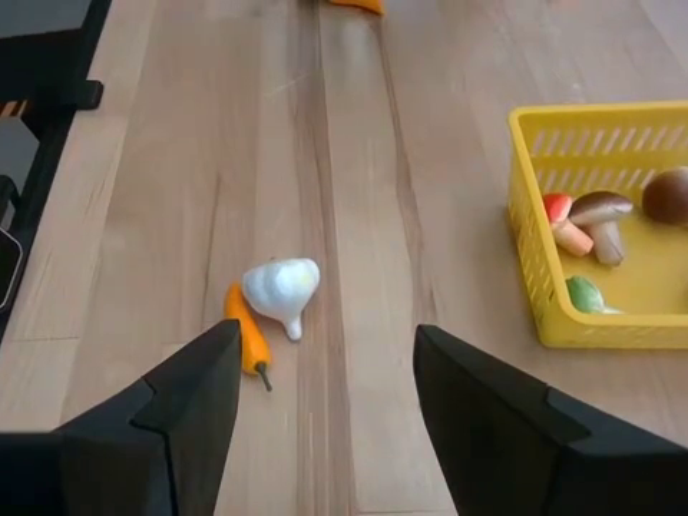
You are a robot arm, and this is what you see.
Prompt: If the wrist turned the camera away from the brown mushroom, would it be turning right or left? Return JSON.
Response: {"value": "left"}

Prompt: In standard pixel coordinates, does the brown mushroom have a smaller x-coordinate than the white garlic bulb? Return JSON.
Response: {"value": "no"}

